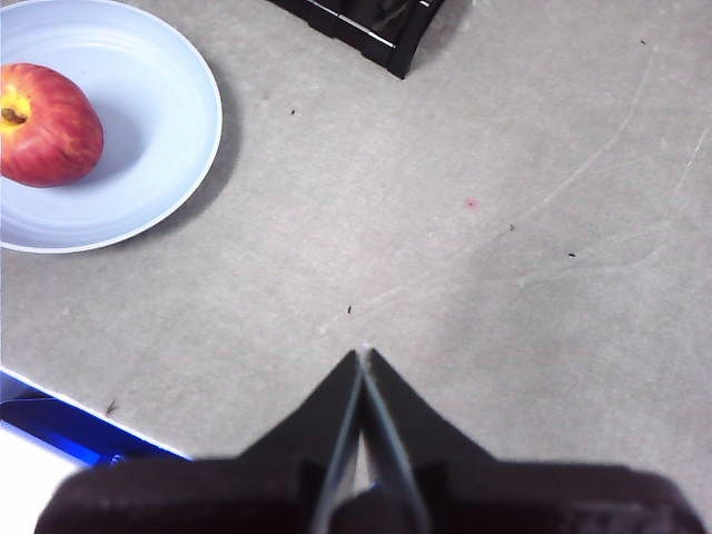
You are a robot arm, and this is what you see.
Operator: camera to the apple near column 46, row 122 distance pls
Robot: about 28.9 centimeters
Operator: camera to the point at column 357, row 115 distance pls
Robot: about 41.2 centimeters
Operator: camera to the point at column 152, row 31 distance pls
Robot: about 37.5 centimeters
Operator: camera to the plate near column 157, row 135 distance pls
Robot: about 37.2 centimeters
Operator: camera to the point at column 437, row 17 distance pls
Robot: about 45.8 centimeters
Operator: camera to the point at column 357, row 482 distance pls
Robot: about 28.6 centimeters
